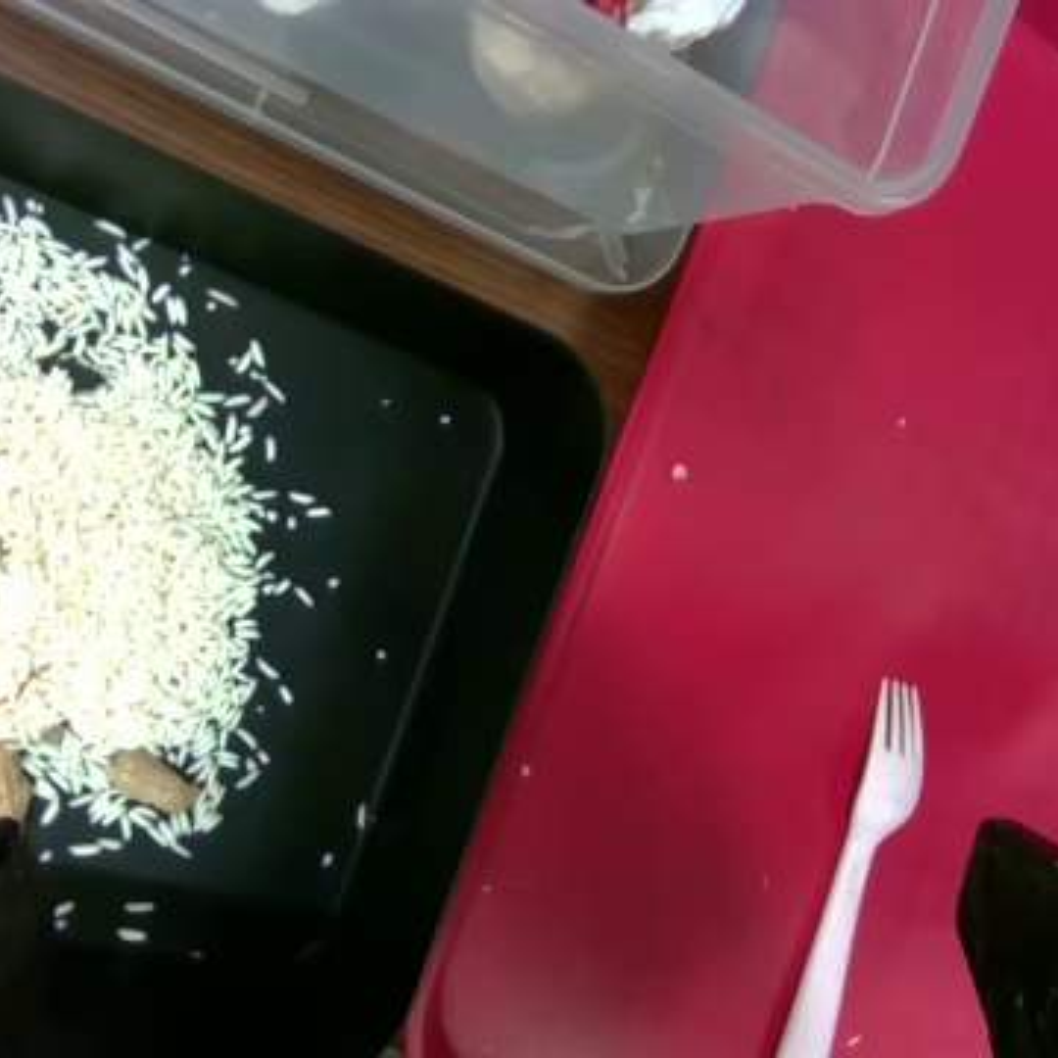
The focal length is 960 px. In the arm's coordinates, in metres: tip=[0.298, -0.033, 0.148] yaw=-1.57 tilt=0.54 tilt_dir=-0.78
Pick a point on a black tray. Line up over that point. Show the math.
Black tray: pixel (280, 965)
Going straight down, the gripper lands at: (262, 614)
Gap right in the picture ≈ 0.004 m
Gap up in the picture ≈ -0.094 m
Picture right, in the arm's axes = (cos(yaw), sin(yaw)) = (cos(-1.57), sin(-1.57)) = (0.001, -1.000)
Picture up, in the arm's axes = (-sin(yaw), cos(yaw)) = (1.000, 0.001)
Move = gap right · picture right + gap up · picture up = 0.004 · (0.001, -1.000) + (-0.094) · (1.000, 0.001) = (-0.094, -0.004) m
New position = tip + move = (0.298, -0.033) + (-0.094, -0.004) = (0.204, -0.037) m
Distance to move = √((-0.094)² + (-0.004)²) = 0.094 m
Already lined up (within 0.02 m)? 0.094 ≥ 0.02, so no
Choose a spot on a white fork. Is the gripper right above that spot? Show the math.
White fork: pixel (894, 765)
Going straight down, the gripper lands at: (262, 614)
Gap right in the picture ≈ 0.212 m
Gap up in the picture ≈ -0.064 m
Picture right, in the arm's axes = (cos(yaw), sin(yaw)) = (cos(-1.57), sin(-1.57)) = (0.001, -1.000)
Picture up, in the arm's axes = (-sin(yaw), cos(yaw)) = (1.000, 0.001)
Move = gap right · picture right + gap up · picture up = 0.212 · (0.001, -1.000) + (-0.064) · (1.000, 0.001) = (-0.064, -0.212) m
New position = tip + move = (0.298, -0.033) + (-0.064, -0.212) = (0.234, -0.245) m
Distance to move = √((-0.064)² + (-0.212)²) = 0.221 m
Lined up (within 0.02 m)? 0.221 ≥ 0.02, so no
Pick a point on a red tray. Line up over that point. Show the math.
Red tray: pixel (985, 392)
Going straight down, the gripper lands at: (262, 614)
Gap right in the picture ≈ 0.247 m
Gap up in the picture ≈ 0.065 m
Picture right, in the arm's axes = (cos(yaw), sin(yaw)) = (cos(-1.57), sin(-1.57)) = (0.001, -1.000)
Picture up, in the arm's axes = (-sin(yaw), cos(yaw)) = (1.000, 0.001)
Move = gap right · picture right + gap up · picture up = 0.247 · (0.001, -1.000) + 0.065 · (1.000, 0.001) = (0.065, -0.247) m
New position = tip + move = (0.298, -0.033) + (0.065, -0.247) = (0.363, -0.280) m
Distance to move = √(0.065² + (-0.247)²) = 0.255 m
Already lined up (within 0.02 m)? 0.255 ≥ 0.02, so no
